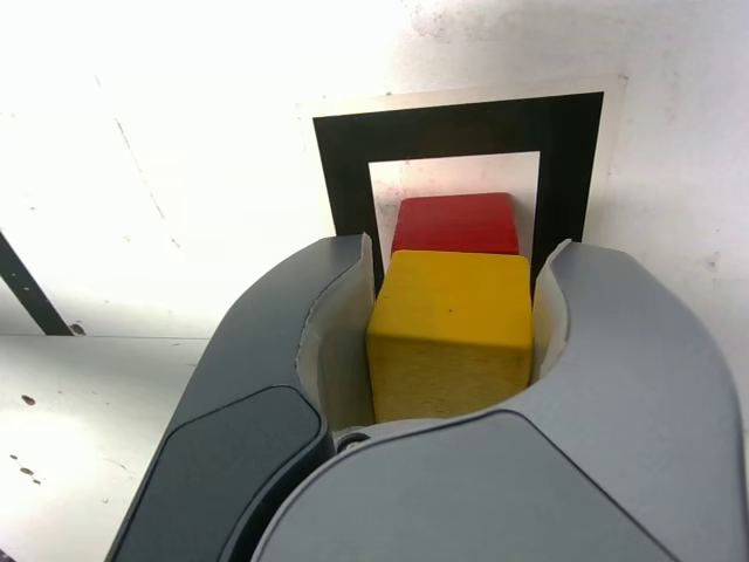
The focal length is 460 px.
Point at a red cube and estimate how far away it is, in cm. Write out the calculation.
Position in the image: (455, 224)
Edges: (397, 221), (515, 223)
Apparent span = sqrt((515 - 397)^2 + (223 - 221)^2) = 118 px
True span: about 4.1 cm
Distance = focal length * true span / apparent span = 460 * 4.1 / 118 = 16.0 cm
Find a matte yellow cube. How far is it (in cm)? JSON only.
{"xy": [453, 331], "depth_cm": 11.0}
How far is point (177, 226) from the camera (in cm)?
20.4
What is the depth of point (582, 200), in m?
0.167
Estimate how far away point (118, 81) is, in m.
0.168
